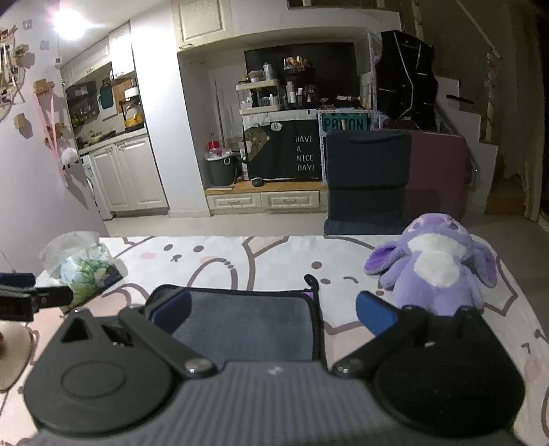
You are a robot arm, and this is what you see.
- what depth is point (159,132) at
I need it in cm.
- The depth is 194.5 cm.
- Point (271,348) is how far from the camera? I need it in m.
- It's roughly 0.316 m from the lens.
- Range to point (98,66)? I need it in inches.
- 65.7 in, roughly.
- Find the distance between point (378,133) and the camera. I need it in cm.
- About 97.0 cm.
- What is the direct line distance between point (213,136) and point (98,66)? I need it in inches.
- 59.4 in or so.
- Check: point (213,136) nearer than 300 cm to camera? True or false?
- true
